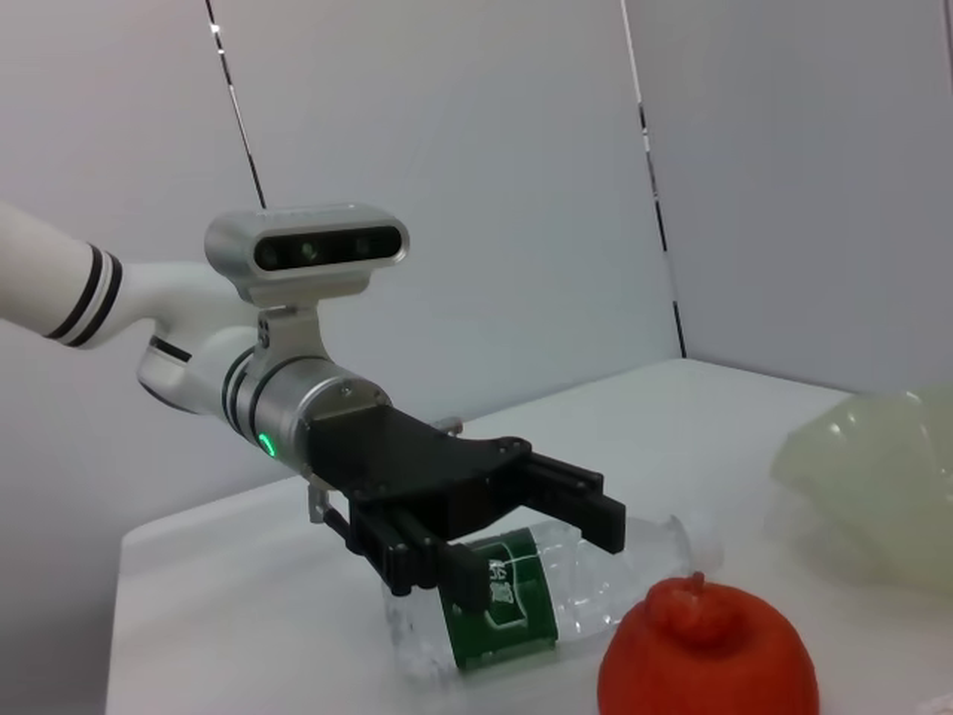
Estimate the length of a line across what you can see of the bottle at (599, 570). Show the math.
Real size: about 20.6 cm
Edges: (391, 627), (717, 538)
Size in pixels = sqrt((717 - 391)^2 + (627 - 538)^2) = 338 px
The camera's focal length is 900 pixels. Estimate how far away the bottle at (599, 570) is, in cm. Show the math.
Distance from the camera = focal length * real size / size in pixels = 900 * 20.6 / 338 = 54.9 cm
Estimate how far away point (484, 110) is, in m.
0.892
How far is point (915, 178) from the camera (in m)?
0.633
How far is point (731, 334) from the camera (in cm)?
91.0
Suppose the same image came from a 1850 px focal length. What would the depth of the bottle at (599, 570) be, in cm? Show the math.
Distance from the camera = focal length * real size / size in pixels = 1850 * 20.6 / 338 = 112.8 cm
